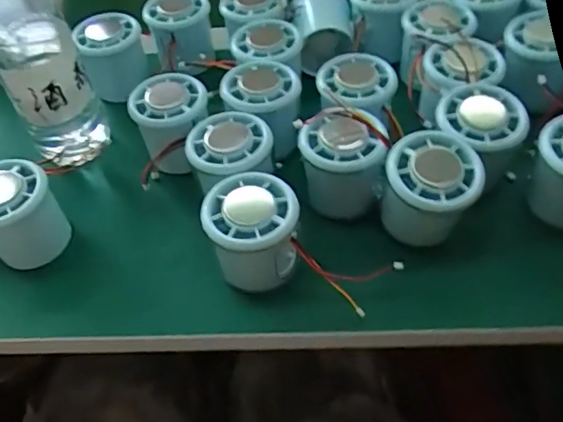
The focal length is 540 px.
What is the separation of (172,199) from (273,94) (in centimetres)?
11.3

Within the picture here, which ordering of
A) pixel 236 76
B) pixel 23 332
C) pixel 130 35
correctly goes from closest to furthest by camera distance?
pixel 23 332
pixel 236 76
pixel 130 35

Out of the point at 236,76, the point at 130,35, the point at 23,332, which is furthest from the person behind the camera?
the point at 130,35

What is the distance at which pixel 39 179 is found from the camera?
1.130 feet

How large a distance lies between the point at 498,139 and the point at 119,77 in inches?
12.02

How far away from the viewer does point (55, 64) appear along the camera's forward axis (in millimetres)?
352

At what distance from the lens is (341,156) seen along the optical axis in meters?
0.334

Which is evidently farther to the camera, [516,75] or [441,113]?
[516,75]

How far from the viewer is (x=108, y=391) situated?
0.501 metres

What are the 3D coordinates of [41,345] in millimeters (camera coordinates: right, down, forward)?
(-154, 86, 343)

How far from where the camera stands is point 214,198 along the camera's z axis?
0.324m

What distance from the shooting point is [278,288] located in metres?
0.345

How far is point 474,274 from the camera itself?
374 mm

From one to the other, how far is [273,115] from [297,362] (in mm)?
242

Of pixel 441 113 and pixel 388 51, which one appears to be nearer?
pixel 441 113

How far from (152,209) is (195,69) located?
4.97 inches

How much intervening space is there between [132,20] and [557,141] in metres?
0.338

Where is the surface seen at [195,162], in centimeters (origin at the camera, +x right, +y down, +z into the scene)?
(-5.5, -3.1, 34.4)

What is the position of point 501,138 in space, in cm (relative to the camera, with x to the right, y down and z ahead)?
(13.9, -4.6, 33.9)

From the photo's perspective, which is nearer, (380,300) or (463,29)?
(380,300)

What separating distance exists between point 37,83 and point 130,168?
9.7 centimetres

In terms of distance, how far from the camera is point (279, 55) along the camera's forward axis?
15.96 inches

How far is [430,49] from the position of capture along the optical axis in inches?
15.74
